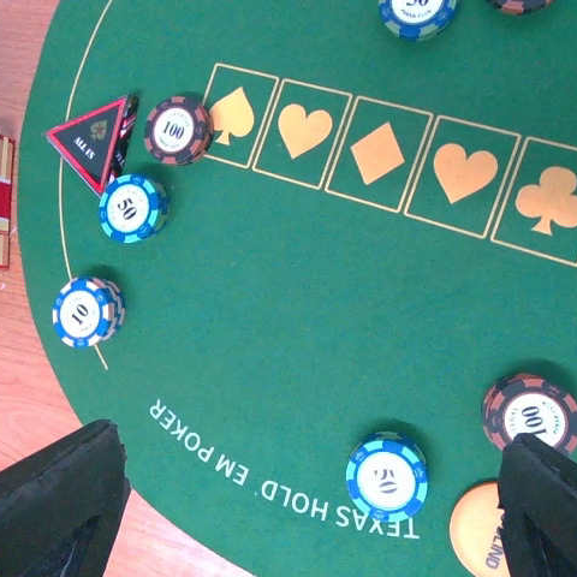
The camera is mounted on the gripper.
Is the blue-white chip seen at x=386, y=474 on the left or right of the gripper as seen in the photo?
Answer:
In this image, the blue-white chip seen at x=386, y=474 sits on the gripper's right.
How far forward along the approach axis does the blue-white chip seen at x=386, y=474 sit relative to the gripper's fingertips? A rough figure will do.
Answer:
The fingertips would draw even with the blue-white chip seen at x=386, y=474 after a forward move of 10 centimeters.
